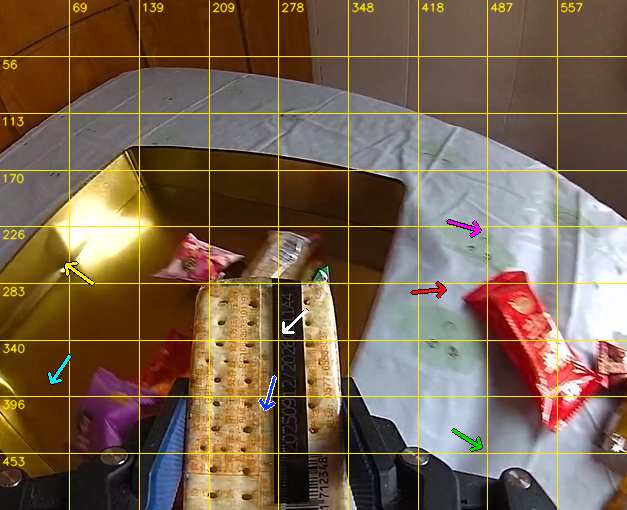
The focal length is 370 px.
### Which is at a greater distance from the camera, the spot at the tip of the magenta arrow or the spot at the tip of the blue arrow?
spot at the tip of the magenta arrow

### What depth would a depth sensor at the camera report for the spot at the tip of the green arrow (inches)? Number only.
6.9

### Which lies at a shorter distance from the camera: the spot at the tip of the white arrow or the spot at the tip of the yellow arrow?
spot at the tip of the white arrow

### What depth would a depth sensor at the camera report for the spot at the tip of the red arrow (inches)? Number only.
9.8

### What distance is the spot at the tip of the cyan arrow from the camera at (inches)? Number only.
8.1

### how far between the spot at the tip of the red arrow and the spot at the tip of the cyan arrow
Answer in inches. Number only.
11.6

